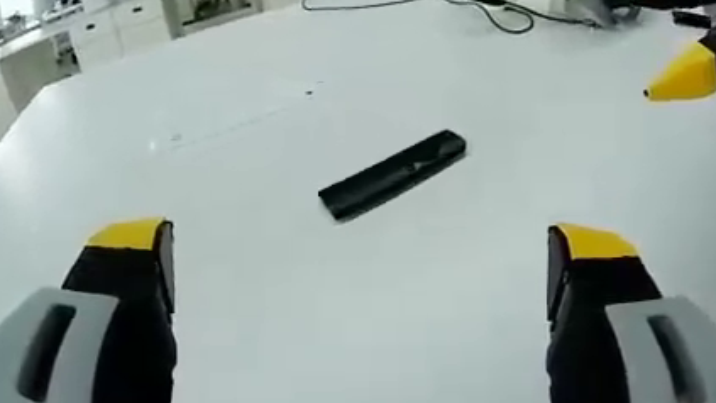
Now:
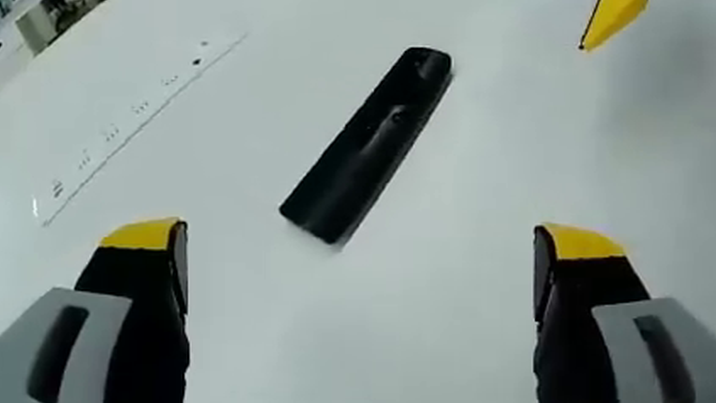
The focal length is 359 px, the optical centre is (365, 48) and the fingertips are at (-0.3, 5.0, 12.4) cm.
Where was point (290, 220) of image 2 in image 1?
[322, 201]
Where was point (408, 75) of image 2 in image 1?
[435, 147]
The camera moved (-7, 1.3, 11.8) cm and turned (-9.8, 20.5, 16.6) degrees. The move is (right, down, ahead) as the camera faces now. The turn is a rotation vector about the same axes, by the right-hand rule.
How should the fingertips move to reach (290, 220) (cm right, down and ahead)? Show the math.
Match in image 1: (322, 201)
Lens distortion: too large to triangulate
Depth by eye ≈ 17.2 cm
Right of the camera ≈ -4.0 cm
Down from the camera ≈ 9.1 cm
From the fingertips = (right, down, depth) - fingertips = (-4.0, 9.1, 17.2) - (-0.3, 5.0, 12.4) = (-3.7, 4.1, 4.8) cm
Between the fingers? no
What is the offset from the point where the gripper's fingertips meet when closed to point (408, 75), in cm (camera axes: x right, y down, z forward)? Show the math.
Match in image 1: (435, 147)
Lens distortion: small
Corrected for the turn = (435, 147) rotated by (9.8, -20.5, -16.6) degrees = (322, 78)
Shift in x = 322 - 408 = -86 px
Pixels from centre = 322 - 365 = -43 px
Depth = (focal length * move right - pixels from centre * move ahead) / shift = (359 * (-7) - (-43) * 11.8) / (-86) = (-2513 - (-507.4)) / (-86) = -2005.6 / (-86) = 23.3 cm
Right of the camera = (x - centre x) * depth / focal length = (408 - 365) * 23.3 / 359 = 2.8 cm
Down from the camera = (y - centre y) * depth / focal length = (75 - 48) * 23.3 / 359 = 1.8 cm
From the fingertips = (right, down, depth) - fingertips = (2.8, 1.8, 23.3) - (-0.3, 5.0, 12.4) = (3.1, -3.2, 10.9) cm
Between the fingers? no
